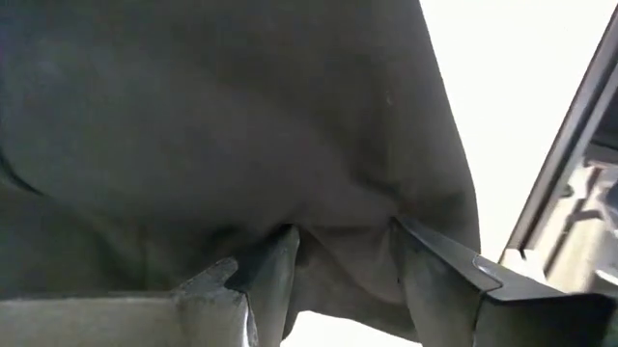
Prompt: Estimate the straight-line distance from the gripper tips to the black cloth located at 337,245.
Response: 5 mm.

